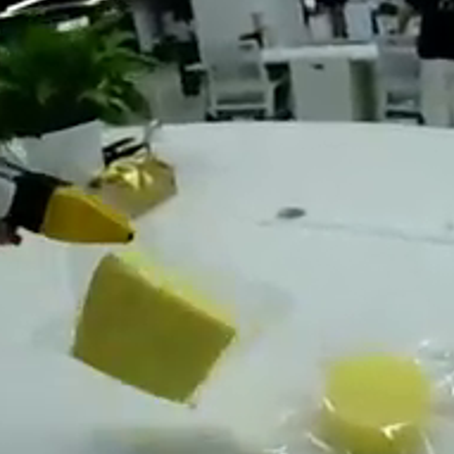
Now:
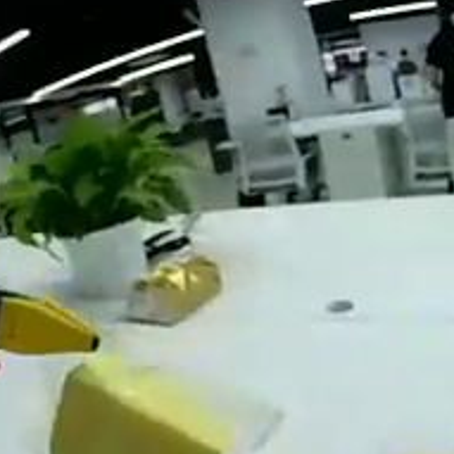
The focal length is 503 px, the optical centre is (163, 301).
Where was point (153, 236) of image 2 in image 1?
[114, 143]
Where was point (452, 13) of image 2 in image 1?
out of view
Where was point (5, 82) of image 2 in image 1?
out of view
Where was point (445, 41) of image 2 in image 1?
out of view
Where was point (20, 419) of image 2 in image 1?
out of view
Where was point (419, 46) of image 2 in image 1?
out of view
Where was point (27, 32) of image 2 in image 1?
out of view
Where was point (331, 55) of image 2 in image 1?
out of view
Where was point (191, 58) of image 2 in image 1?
out of view
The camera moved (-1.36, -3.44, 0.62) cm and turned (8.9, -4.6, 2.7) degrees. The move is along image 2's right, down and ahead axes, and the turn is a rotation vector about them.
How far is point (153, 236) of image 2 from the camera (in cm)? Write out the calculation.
Match in image 1: (114, 143)
Lens distortion: too large to triangulate
Estimated depth ~ 121.6 cm
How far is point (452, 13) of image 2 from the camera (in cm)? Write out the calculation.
Match in image 1: out of view, so can't triangulate
Estimated depth ~ 211.2 cm
